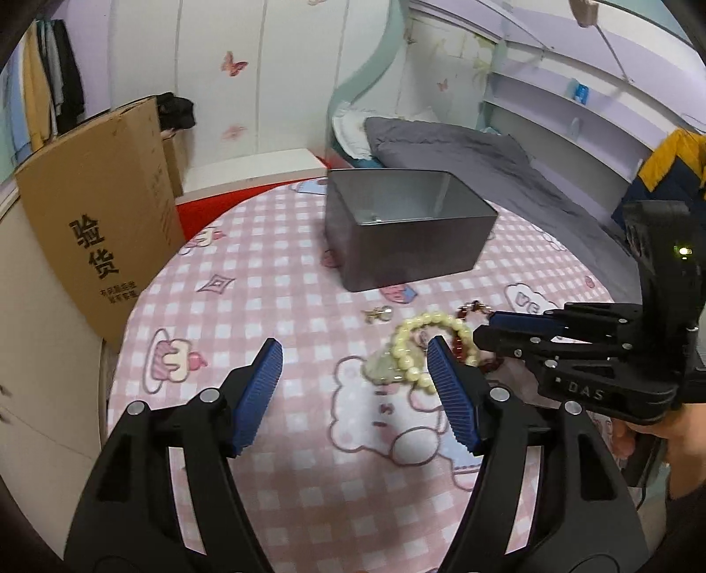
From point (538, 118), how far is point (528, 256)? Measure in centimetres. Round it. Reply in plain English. I'd say 159cm.
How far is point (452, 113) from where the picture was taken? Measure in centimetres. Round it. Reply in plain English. The camera is 152cm from point (452, 113).
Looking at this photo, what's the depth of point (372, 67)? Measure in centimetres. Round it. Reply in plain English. Somewhere near 112cm.
